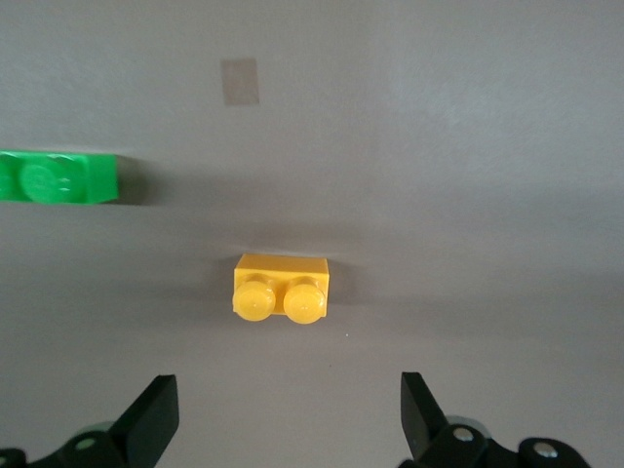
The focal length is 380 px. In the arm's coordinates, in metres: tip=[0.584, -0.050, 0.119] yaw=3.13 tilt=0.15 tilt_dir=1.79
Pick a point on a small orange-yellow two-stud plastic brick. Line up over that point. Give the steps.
Small orange-yellow two-stud plastic brick: pixel (278, 285)
Where the gripper would land: (294, 310)
Error right in the picture ≈ -0.011 m
Error up in the picture ≈ 0.011 m
Picture right, in the arm's axes = (cos(yaw), sin(yaw)) = (cos(3.13), sin(3.13)) = (-1.000, 0.012)
Picture up, in the arm's axes = (-sin(yaw), cos(yaw)) = (-0.012, -1.000)
Move = error right * picture right + error up * picture up = -0.011 * (-1.000, 0.012) + 0.011 * (-0.012, -1.000) = (0.011, -0.011) m
New position = tip + move = (0.584, -0.050) + (0.011, -0.011) = (0.595, -0.061) m
Length of the move = sqrt(0.011^2 + (-0.011)^2) = 0.016 m
Lined up already (within 0.02 m)? 0.016 < 0.02, so yes
